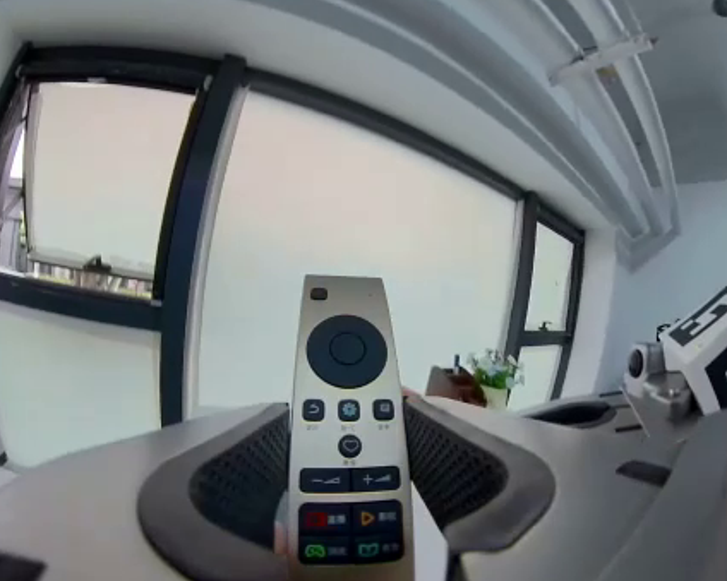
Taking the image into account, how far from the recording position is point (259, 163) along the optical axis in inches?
31.41

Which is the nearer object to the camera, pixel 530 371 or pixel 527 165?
pixel 527 165

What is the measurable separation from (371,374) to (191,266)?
75.6cm

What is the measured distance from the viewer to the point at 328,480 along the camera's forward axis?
92 mm

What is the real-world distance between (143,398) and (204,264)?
530 mm

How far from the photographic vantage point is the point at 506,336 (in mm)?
1440

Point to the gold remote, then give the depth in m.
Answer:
(345, 424), 0.103 m

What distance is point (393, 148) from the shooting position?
40.10 inches

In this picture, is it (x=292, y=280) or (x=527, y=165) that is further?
(x=527, y=165)

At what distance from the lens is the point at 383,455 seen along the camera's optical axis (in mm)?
99

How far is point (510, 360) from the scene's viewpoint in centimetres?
74.1

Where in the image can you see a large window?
(307, 268)

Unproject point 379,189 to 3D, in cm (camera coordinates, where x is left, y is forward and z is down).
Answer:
(-7.0, 101.0, -41.2)

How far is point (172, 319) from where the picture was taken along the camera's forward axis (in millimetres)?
653

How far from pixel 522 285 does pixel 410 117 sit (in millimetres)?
1098

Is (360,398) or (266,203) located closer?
(360,398)

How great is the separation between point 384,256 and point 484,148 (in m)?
0.69

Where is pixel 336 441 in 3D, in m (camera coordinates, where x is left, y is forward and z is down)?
(0.010, 0.099, 0.063)

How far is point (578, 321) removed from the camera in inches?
70.15
